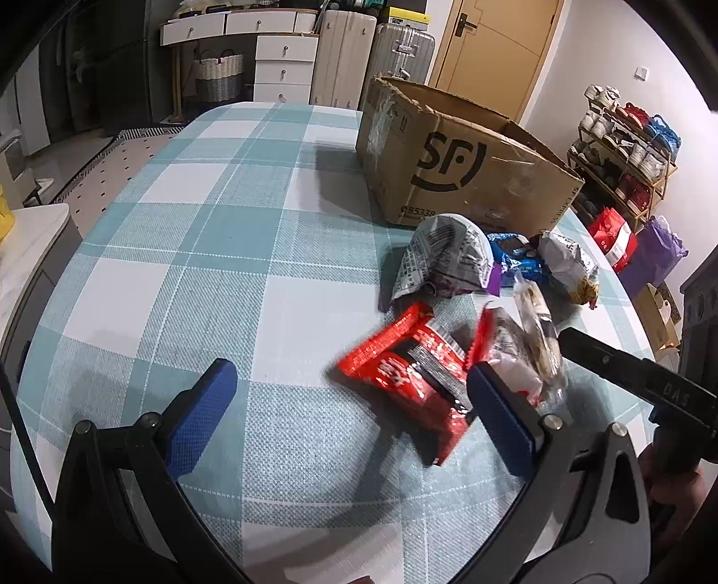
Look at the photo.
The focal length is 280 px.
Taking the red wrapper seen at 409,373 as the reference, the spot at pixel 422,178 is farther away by 2.6 inches.
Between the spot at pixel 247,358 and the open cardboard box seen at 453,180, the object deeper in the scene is the open cardboard box seen at 453,180.
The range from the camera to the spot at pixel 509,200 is 8.4 inches.
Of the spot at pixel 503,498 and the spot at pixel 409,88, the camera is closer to the spot at pixel 503,498.
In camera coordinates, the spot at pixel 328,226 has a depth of 8.8 inches.
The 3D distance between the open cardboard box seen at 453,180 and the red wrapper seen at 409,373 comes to 6.0 inches.
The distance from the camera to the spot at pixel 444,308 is 7.6 inches.
